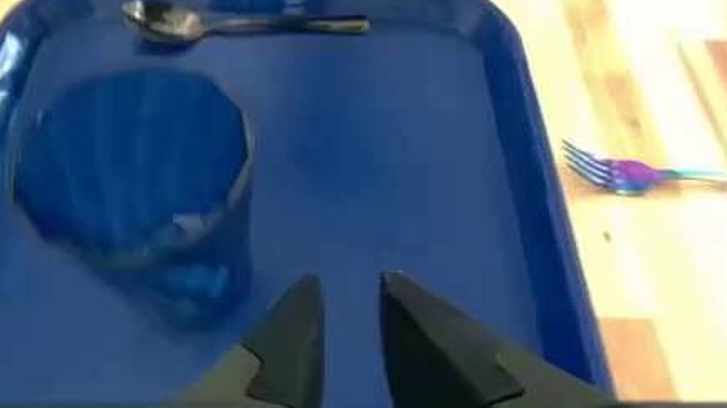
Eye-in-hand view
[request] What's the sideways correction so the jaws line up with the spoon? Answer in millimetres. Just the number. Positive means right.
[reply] -102
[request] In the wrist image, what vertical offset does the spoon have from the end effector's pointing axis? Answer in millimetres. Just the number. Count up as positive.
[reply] 43
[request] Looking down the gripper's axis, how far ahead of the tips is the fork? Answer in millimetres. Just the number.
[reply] 226
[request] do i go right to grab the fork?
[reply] Yes.
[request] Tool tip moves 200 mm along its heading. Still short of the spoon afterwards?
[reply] Yes.
